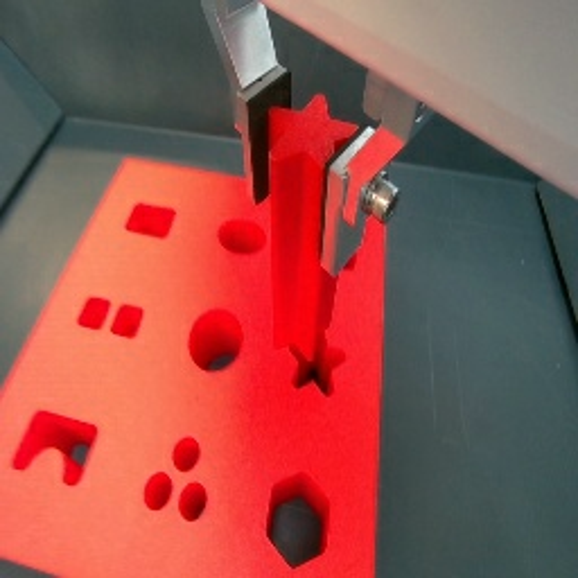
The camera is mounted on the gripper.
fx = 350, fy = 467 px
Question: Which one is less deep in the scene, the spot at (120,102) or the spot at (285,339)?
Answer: the spot at (285,339)

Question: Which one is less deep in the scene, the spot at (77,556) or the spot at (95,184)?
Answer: the spot at (77,556)

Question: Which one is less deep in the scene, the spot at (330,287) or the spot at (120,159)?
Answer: the spot at (330,287)

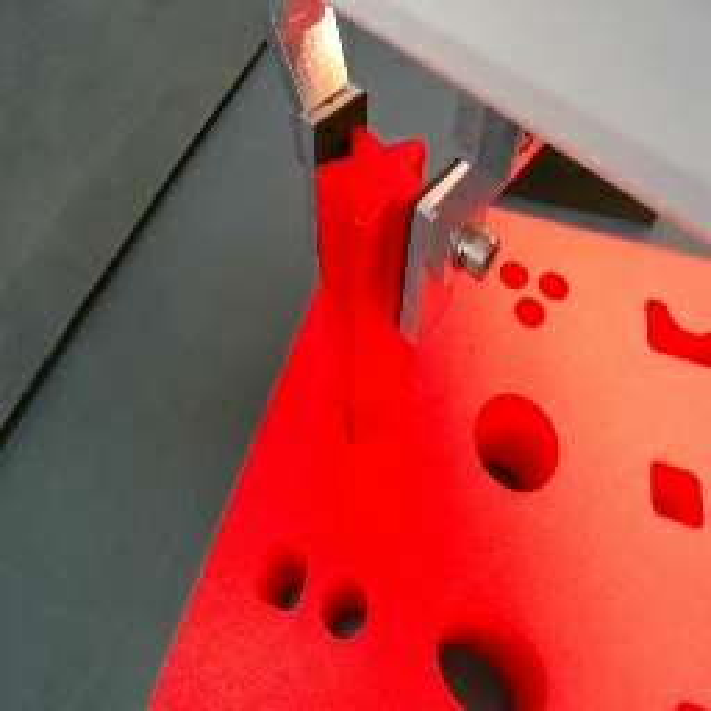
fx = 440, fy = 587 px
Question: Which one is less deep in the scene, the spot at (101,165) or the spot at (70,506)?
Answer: the spot at (70,506)

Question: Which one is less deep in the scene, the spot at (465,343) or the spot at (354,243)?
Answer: the spot at (354,243)

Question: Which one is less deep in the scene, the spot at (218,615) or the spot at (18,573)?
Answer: the spot at (218,615)

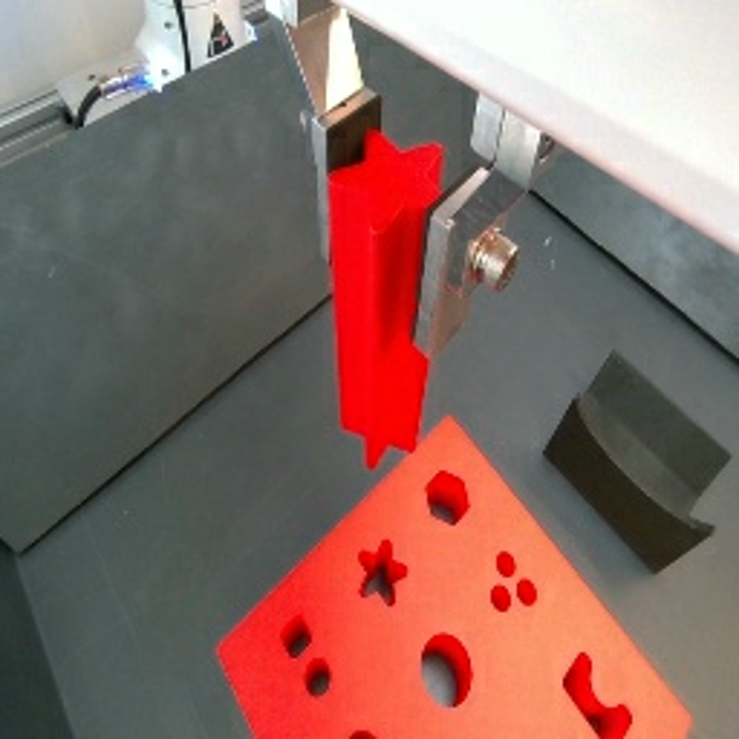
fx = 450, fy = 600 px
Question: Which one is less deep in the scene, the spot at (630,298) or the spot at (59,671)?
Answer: the spot at (59,671)

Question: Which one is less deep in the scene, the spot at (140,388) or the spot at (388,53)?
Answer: the spot at (140,388)

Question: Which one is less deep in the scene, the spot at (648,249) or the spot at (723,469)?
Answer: the spot at (723,469)

